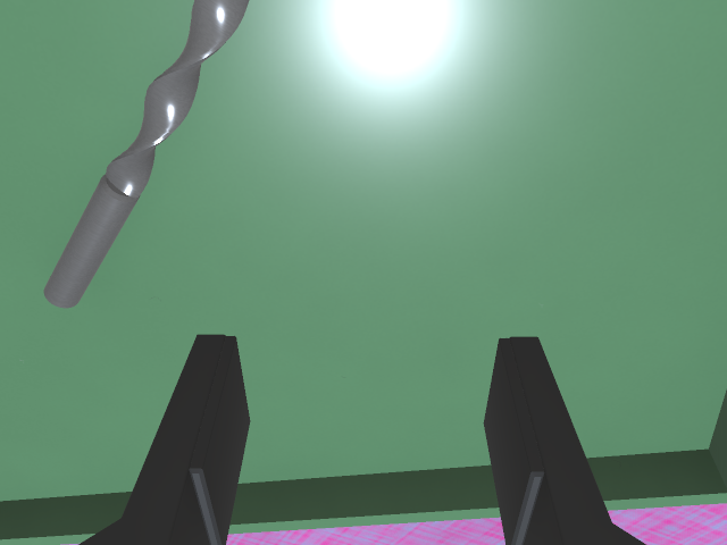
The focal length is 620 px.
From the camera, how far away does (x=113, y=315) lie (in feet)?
0.514

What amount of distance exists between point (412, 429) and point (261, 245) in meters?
0.078

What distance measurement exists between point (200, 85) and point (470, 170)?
0.182 feet

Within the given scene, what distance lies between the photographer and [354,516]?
19.0 cm

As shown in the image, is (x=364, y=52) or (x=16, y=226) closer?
(x=364, y=52)

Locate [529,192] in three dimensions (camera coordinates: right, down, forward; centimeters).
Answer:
(3.5, -1.7, 13.0)

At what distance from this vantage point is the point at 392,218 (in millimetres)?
135

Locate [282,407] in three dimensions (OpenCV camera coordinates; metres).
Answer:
(-0.023, 0.039, 0.179)

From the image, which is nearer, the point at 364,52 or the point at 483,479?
the point at 364,52

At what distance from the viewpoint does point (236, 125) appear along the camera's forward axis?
122mm

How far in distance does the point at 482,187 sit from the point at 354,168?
0.027m

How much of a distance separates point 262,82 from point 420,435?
0.379 ft

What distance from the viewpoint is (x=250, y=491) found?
0.203 metres

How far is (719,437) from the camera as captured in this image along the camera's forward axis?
6.95 inches

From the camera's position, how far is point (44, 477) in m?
0.207

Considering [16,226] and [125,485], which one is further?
[125,485]

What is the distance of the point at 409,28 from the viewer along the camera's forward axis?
109mm
